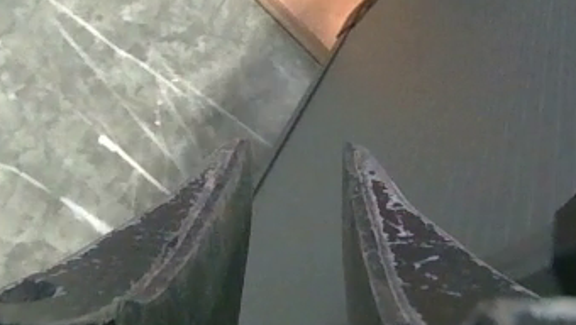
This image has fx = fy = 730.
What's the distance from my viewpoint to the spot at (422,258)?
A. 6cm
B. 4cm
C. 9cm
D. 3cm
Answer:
C
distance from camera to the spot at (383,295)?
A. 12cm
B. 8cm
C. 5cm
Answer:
B
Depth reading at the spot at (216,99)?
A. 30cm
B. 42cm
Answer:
B
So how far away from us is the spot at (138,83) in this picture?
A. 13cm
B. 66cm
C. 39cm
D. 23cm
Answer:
C
